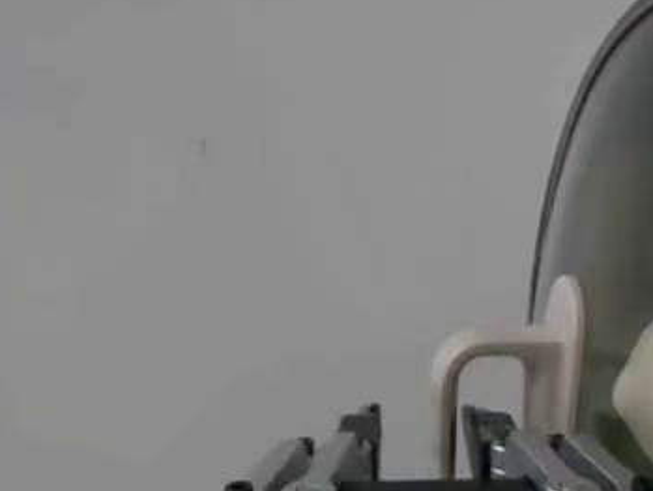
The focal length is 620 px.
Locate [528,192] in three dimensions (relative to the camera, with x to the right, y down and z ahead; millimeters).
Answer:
(164, -43, 490)

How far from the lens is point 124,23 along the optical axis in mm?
531

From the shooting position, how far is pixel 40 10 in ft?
1.769

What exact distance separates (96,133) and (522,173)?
35.2 cm

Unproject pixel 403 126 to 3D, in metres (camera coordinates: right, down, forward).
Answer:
(0.063, -0.096, 0.503)

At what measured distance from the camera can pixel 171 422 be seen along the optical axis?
0.527m

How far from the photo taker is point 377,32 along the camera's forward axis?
50.6 centimetres

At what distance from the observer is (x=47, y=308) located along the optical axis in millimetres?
539

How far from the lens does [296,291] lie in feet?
1.688

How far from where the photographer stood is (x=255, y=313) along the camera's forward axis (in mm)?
519

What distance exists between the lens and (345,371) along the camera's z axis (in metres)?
0.510

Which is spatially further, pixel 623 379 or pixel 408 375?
pixel 408 375

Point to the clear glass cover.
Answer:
[638, 133]

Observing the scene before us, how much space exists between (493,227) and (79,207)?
13.47 inches

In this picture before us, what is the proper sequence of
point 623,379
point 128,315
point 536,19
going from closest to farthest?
point 623,379 → point 536,19 → point 128,315

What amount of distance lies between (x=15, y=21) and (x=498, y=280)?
449 millimetres

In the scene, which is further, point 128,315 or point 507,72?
point 128,315

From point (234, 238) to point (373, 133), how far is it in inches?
5.61
